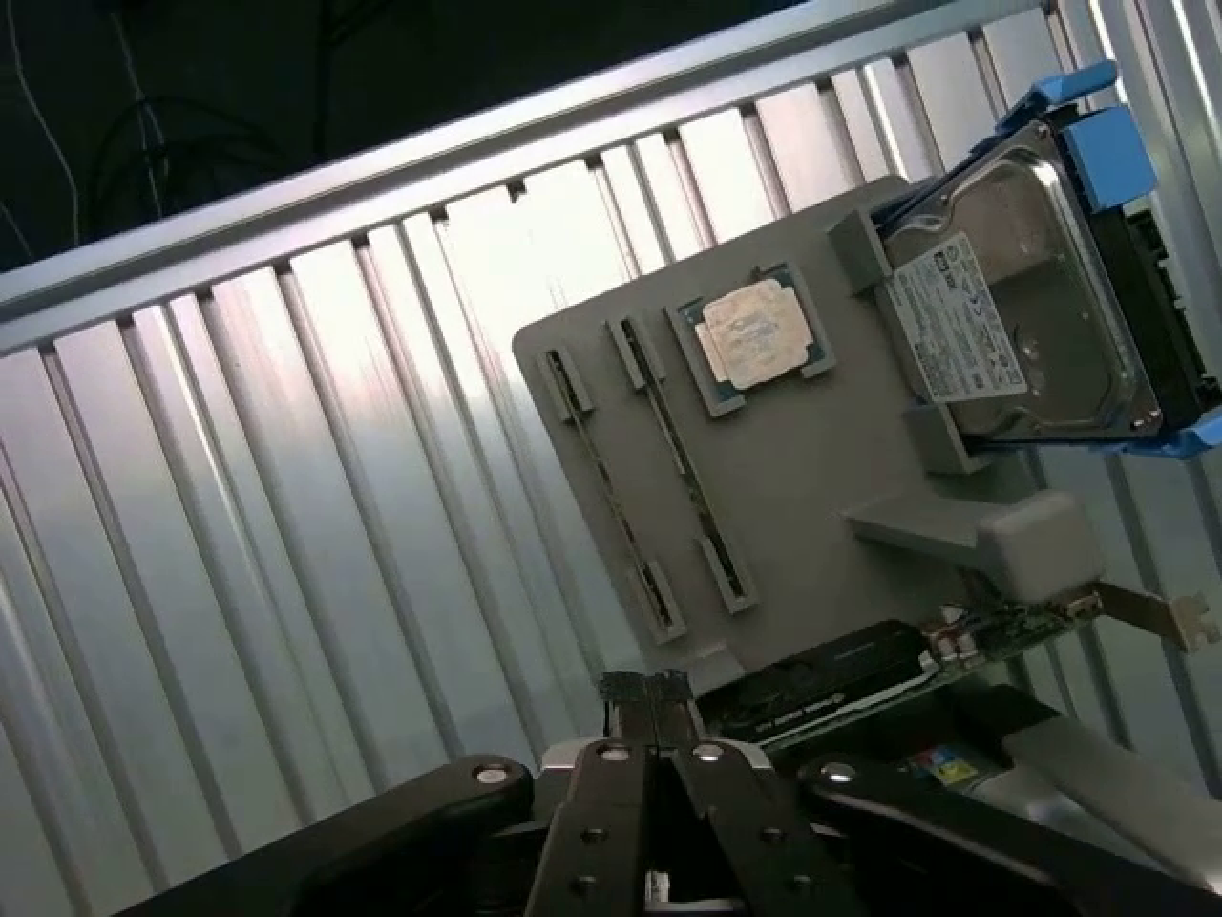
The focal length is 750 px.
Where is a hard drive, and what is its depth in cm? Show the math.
Location: (1033, 316)
Edges: (976, 162), (1082, 438)
Span in pixels = √((1082 - 976)² + (438 - 162)²) = 296 px
True span ≈ 10.0 cm
Depth = focal length × true span / span in pixels = 750 × 10.0 / 296 = 25.3 cm
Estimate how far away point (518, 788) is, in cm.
9.9
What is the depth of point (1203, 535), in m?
0.377
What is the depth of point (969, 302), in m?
0.279
